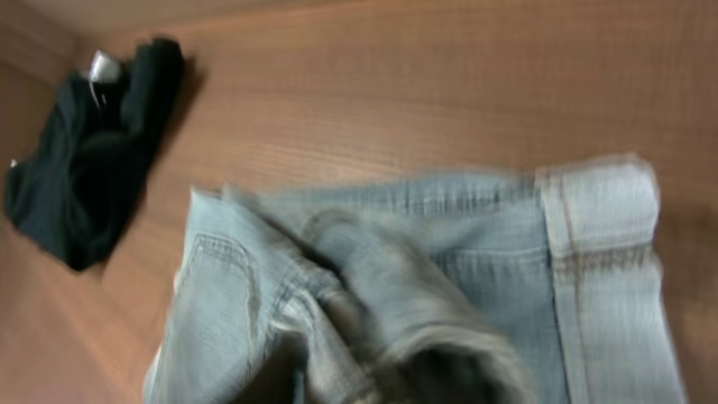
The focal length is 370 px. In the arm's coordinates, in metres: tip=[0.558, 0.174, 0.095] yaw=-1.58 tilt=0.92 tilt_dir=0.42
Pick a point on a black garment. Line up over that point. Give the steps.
Black garment: at (73, 189)
Spot straight below the gripper: (456, 340)
Offset right in the image ≈ -0.345 m
Offset up in the image ≈ 0.134 m
Image right, in the arm's axes = (cos(yaw), sin(yaw)) = (cos(-1.58), sin(-1.58)) = (-0.009, -1.000)
Image up, in the arm's axes = (-sin(yaw), cos(yaw)) = (1.000, -0.009)
Move = offset right * image right + offset up * image up = -0.345 * (-0.009, -1.000) + 0.134 * (1.000, -0.009) = (0.137, 0.344) m
New position = tip + move = (0.558, 0.174) + (0.137, 0.344) = (0.695, 0.518) m
Length of the move = sqrt(0.137^2 + 0.344^2) = 0.370 m
Lined up before the move (within 0.02 m)? 0.370 >= 0.02, so no
